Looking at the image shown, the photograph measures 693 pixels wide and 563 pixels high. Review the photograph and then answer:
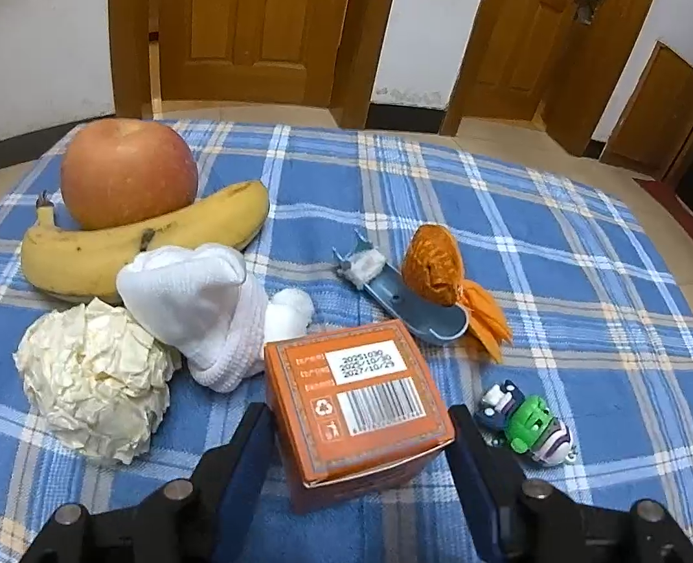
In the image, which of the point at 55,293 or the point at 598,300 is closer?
the point at 55,293

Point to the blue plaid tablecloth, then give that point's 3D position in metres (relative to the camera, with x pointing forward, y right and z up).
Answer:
(593, 337), at (0.200, 0.145, -0.031)

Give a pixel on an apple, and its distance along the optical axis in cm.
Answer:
[128,173], 16.1 cm

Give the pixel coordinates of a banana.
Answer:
[142,244]

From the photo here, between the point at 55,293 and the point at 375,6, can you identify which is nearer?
the point at 55,293

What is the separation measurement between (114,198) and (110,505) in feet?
0.430

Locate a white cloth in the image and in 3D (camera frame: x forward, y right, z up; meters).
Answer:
(199, 304), at (0.110, -0.043, -0.006)

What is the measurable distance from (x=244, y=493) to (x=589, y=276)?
0.253 metres

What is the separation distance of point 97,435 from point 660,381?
28.6 cm

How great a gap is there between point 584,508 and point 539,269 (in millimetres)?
189

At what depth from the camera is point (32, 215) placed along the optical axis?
0.670 feet

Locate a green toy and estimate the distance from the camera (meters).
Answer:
(522, 426), 0.139 meters

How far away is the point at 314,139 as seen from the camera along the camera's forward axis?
0.296m

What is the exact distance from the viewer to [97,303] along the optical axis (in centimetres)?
12.7

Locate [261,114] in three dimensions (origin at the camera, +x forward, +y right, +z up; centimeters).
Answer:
(155.5, -35.9, 70.9)

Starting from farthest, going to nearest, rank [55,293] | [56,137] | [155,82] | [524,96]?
[524,96]
[155,82]
[56,137]
[55,293]

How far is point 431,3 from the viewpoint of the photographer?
1.197 metres

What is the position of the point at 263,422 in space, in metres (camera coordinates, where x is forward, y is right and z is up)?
(0.108, -0.024, -0.040)

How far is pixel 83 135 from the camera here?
0.525 feet

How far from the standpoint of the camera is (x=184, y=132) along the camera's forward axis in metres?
0.285

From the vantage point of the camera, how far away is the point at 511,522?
0.213ft

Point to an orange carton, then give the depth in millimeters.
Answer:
(362, 399), 103 millimeters

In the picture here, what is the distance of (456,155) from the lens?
315 millimetres
